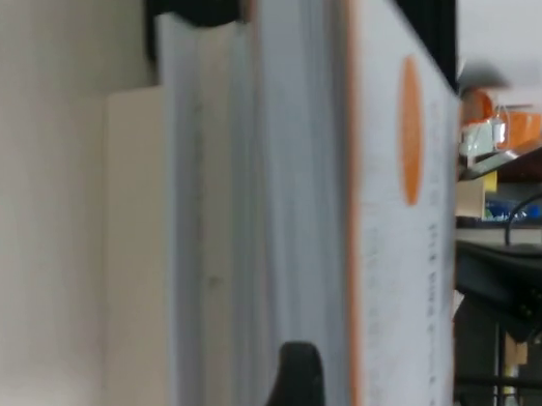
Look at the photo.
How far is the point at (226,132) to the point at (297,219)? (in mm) 80 millimeters
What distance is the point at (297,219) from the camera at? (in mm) 153 millimeters
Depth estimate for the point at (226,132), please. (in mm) 224 millimeters
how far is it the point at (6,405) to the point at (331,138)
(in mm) 133 millimeters
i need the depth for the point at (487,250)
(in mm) 411 millimeters
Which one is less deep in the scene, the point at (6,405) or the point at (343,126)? The point at (343,126)
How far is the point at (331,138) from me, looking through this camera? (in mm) 156 millimeters
